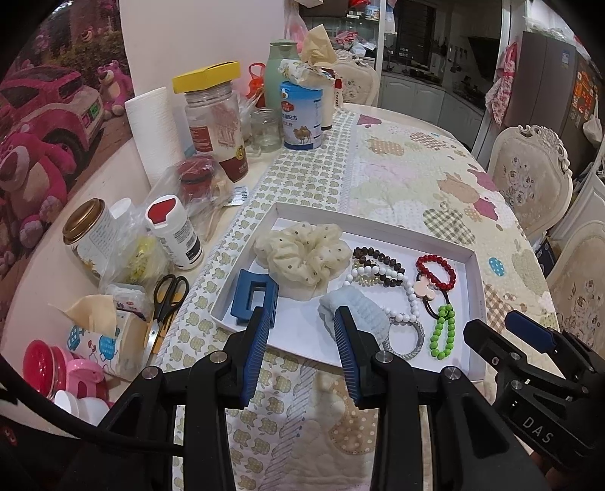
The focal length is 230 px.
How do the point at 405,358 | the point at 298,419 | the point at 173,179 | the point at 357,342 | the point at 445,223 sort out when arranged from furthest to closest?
the point at 445,223, the point at 173,179, the point at 405,358, the point at 298,419, the point at 357,342

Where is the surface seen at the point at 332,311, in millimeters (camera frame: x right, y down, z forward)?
(32, 63, 246)

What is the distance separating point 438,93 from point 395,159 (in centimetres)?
305.6

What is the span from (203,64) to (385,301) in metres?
0.67

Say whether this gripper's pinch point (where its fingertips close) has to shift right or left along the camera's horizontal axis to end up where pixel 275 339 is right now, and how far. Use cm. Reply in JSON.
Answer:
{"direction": "left", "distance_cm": 3.1}

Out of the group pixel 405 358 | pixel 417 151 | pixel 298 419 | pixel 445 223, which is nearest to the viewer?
pixel 298 419

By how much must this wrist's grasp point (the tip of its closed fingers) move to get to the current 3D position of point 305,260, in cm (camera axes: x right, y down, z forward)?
(0.4, -2.6, 16.0)

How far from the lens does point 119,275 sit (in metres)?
0.25

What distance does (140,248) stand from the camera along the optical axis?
277mm

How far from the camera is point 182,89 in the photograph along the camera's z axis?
292mm

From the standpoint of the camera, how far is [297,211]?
364 mm

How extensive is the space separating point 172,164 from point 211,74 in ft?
0.57

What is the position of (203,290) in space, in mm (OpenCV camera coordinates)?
(-136, 51, 297)

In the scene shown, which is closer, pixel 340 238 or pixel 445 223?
pixel 340 238

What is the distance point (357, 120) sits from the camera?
0.70m

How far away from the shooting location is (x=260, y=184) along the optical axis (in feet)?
1.49

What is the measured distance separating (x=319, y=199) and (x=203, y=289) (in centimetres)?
25.3

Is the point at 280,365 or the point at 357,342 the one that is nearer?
the point at 357,342

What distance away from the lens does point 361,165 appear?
1.627ft

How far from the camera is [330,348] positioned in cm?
25.0

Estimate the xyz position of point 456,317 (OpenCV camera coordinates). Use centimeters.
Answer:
(21.3, 9.0, 26.4)

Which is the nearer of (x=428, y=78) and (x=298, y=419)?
(x=298, y=419)

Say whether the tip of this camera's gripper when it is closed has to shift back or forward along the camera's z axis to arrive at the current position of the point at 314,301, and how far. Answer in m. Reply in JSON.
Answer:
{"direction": "forward", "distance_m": 0.159}

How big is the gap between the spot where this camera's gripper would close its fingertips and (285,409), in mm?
155

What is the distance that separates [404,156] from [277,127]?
0.34 meters

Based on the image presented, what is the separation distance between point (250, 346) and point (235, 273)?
0.21m

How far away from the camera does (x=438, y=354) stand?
0.754 ft
